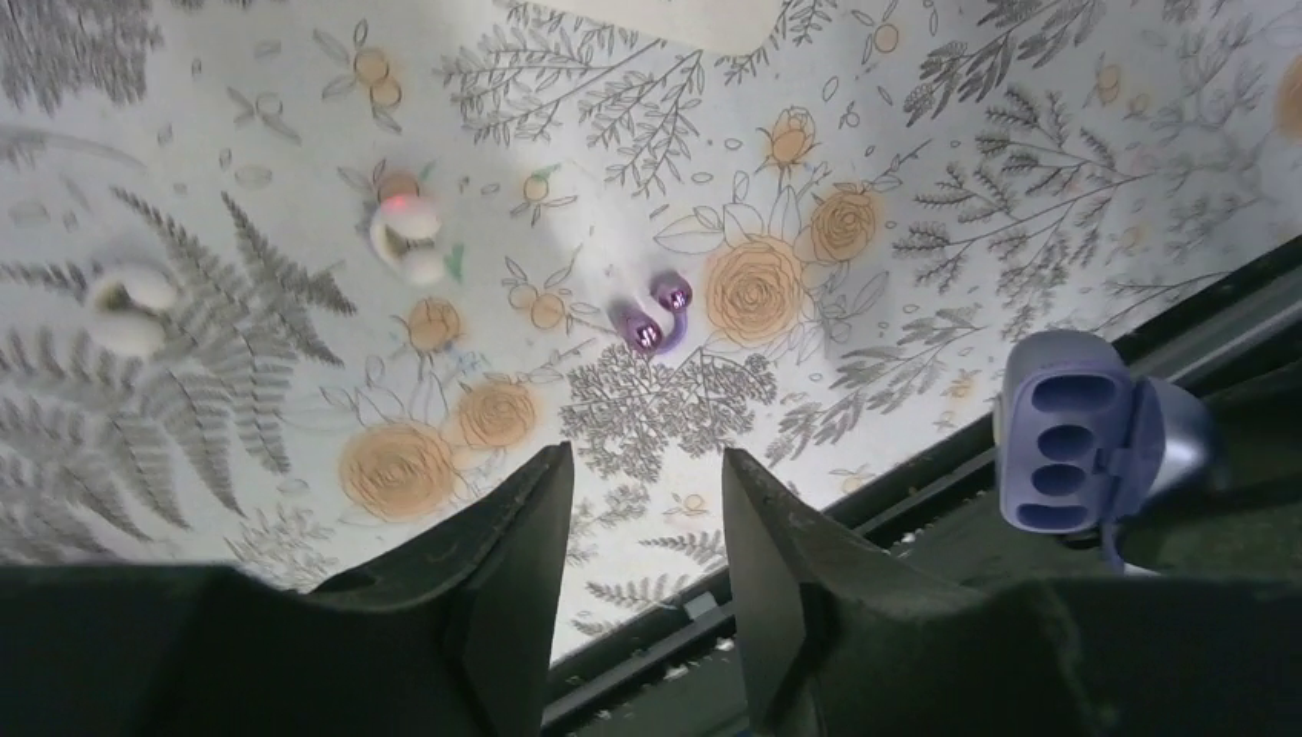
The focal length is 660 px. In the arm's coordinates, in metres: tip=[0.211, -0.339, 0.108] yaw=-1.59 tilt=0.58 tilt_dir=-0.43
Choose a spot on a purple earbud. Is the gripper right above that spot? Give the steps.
Purple earbud: pixel (639, 329)
Spot straight below the gripper: (579, 338)
Offset right in the picture ≈ 0.022 m
Offset up in the picture ≈ 0.002 m
Picture right, in the arm's axes = (cos(yaw), sin(yaw)) = (cos(-1.59), sin(-1.59)) = (-0.019, -1.000)
Picture up, in the arm's axes = (-sin(yaw), cos(yaw)) = (1.000, -0.019)
Move = offset right × picture right + offset up × picture up = 0.022 × (-0.019, -1.000) + 0.002 × (1.000, -0.019) = (0.002, -0.022) m
Goal = tip + move = (0.211, -0.339) + (0.002, -0.022) = (0.213, -0.361) m
Length of the move = √(0.002² + (-0.022)²) = 0.022 m
Lined up (within 0.02 m)? 0.022 ≥ 0.02, so no
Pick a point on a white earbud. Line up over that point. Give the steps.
White earbud: pixel (404, 221)
Spot straight below the gripper: (579, 338)
Offset right in the picture ≈ -0.054 m
Offset up in the picture ≈ 0.044 m
Picture right, in the arm's axes = (cos(yaw), sin(yaw)) = (cos(-1.59), sin(-1.59)) = (-0.019, -1.000)
Picture up, in the arm's axes = (-sin(yaw), cos(yaw)) = (1.000, -0.019)
Move = offset right × picture right + offset up × picture up = -0.054 × (-0.019, -1.000) + 0.044 × (1.000, -0.019) = (0.045, 0.053) m
Goal = tip + move = (0.211, -0.339) + (0.045, 0.053) = (0.256, -0.286) m
Length of the move = √(0.045² + 0.053²) = 0.070 m
Already lined up (within 0.02 m)? 0.070 ≥ 0.02, so no
